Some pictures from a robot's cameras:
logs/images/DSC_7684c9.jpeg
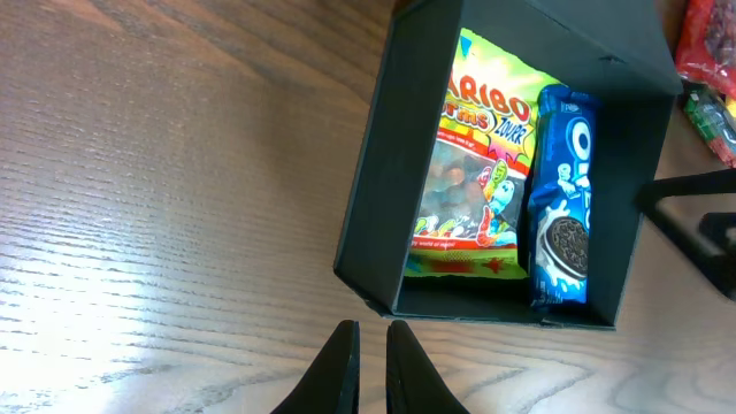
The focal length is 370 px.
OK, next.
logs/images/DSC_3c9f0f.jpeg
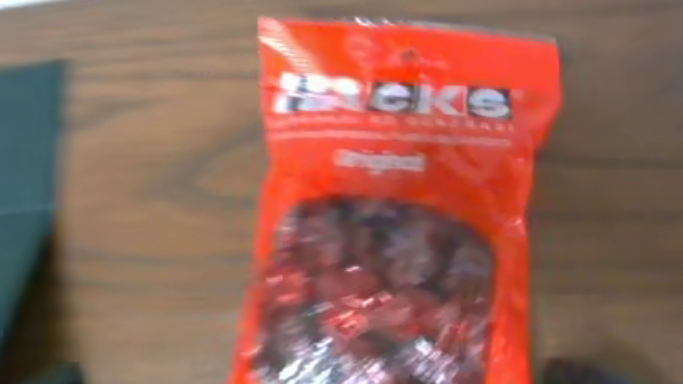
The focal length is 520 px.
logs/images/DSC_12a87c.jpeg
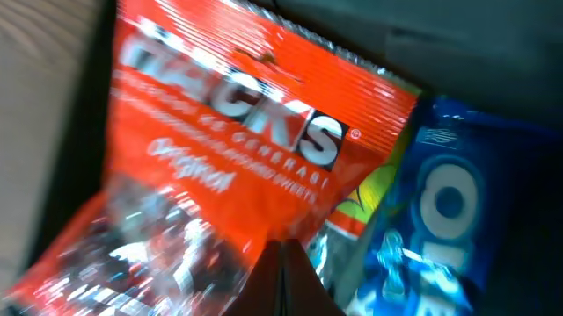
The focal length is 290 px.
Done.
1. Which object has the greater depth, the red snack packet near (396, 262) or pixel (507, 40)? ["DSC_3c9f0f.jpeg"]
pixel (507, 40)
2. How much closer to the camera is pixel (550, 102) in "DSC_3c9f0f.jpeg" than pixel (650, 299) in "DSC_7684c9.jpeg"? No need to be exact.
9 inches
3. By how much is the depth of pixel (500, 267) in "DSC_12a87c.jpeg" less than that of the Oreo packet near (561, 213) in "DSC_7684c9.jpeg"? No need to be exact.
7 inches
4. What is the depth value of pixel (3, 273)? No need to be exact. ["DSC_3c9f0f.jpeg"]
about 8 inches
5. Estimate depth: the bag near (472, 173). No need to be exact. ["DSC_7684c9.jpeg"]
about 11 inches
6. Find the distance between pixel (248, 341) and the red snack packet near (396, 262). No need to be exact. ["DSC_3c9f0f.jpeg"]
about 2 inches
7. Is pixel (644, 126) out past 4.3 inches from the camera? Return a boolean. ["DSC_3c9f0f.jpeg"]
true
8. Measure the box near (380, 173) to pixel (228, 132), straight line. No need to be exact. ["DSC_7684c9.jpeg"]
about 4 inches
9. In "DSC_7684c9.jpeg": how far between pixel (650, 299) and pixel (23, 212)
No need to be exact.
about 22 inches
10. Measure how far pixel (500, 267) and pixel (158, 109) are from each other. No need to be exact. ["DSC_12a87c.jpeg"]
about 6 inches
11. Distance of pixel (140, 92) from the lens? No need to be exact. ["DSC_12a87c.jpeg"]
about 4 inches
